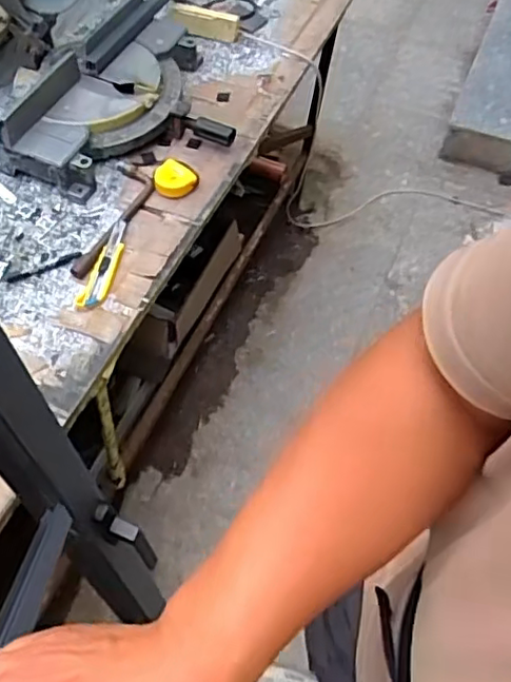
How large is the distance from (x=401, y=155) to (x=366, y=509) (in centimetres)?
208.3

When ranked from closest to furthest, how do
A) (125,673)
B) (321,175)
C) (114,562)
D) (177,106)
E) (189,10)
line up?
(125,673), (114,562), (177,106), (189,10), (321,175)

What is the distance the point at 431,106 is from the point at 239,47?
1.381m

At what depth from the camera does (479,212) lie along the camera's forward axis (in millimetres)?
2192

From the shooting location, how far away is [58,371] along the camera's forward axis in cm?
93.9

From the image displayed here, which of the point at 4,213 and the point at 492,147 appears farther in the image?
the point at 492,147

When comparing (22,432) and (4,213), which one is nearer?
(22,432)

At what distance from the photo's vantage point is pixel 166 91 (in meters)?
1.220

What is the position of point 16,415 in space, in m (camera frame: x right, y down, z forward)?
(-0.262, 0.081, 0.697)

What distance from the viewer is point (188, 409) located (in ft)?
5.495

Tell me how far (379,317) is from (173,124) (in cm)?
95.3

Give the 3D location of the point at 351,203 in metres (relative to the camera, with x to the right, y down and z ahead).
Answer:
(0.315, -0.460, 2.153)

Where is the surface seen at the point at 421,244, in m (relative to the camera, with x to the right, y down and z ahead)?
(0.523, -0.318, 2.118)

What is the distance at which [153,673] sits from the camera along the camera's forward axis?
0.388m

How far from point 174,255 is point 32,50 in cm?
54.1

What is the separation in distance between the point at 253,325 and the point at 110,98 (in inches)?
32.49

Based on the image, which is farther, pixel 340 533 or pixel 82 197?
pixel 82 197

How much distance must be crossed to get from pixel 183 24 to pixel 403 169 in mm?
1113

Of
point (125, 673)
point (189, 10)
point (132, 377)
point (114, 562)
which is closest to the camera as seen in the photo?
point (125, 673)

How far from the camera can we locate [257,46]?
1405 millimetres

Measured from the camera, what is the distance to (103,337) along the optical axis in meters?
0.958

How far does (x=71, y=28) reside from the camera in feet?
4.454

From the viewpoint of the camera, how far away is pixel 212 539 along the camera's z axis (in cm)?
154.8
